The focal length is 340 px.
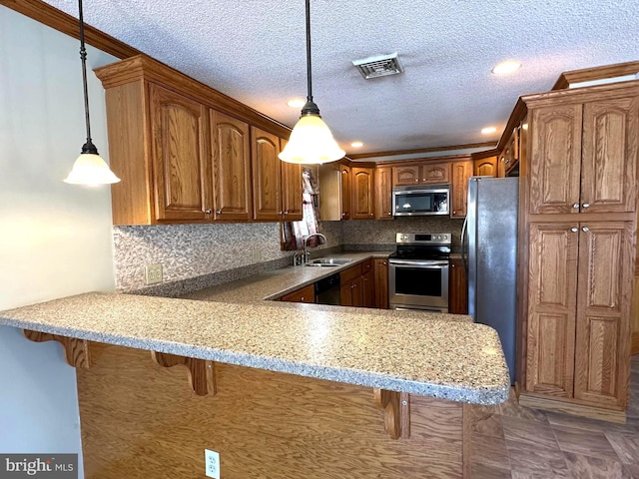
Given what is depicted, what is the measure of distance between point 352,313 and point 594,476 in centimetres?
165

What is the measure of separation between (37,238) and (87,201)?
0.28 metres

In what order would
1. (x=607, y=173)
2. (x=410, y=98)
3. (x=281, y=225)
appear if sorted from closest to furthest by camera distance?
(x=607, y=173) < (x=410, y=98) < (x=281, y=225)

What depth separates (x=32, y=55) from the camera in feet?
4.78

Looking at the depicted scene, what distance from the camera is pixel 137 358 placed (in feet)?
5.19

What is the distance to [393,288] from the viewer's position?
172 inches

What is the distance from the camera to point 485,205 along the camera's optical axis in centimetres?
269

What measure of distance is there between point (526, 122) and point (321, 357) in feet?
7.62

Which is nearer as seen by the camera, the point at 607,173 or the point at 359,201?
the point at 607,173

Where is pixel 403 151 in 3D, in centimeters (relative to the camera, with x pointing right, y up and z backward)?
(114, 119, -454)

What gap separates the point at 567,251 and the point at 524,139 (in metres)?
0.84

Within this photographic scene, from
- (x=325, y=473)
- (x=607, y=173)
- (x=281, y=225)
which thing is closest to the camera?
(x=325, y=473)

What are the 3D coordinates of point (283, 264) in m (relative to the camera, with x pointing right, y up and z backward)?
(-0.37, -0.26, -3.43)

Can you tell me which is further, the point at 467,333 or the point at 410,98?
the point at 410,98

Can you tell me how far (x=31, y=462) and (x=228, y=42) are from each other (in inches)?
84.9

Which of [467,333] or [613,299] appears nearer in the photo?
[467,333]

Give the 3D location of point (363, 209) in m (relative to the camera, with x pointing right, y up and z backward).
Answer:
(0.63, 0.43, -4.79)

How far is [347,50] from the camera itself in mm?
1837

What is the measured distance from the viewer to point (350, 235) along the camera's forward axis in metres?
5.23

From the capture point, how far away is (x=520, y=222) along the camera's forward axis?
2521 millimetres

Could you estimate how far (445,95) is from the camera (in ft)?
8.35

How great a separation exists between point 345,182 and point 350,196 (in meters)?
0.25

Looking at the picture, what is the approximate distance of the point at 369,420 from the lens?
46.6 inches
